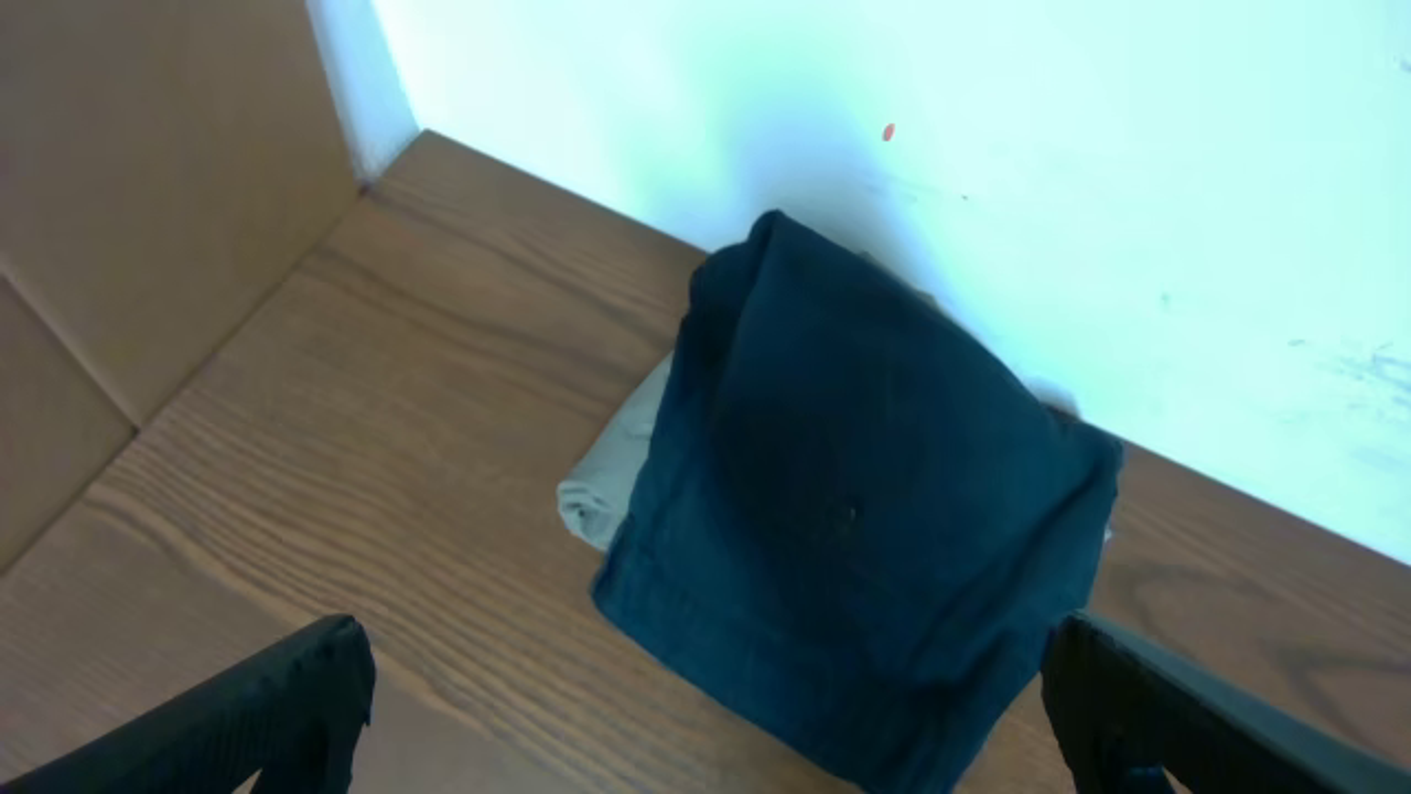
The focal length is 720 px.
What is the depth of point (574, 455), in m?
0.470
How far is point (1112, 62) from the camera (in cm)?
30.4
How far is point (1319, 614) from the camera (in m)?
0.461
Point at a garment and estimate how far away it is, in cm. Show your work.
Pixel: (849, 565)
Edges: (715, 699), (960, 332)
Apparent size = √((960 - 715)² + (699 - 332)²) = 441 px
Real size ≈ 24.8 cm
Distance = focal length · real size / apparent size = 720 · 24.8 / 441 = 40.5 cm
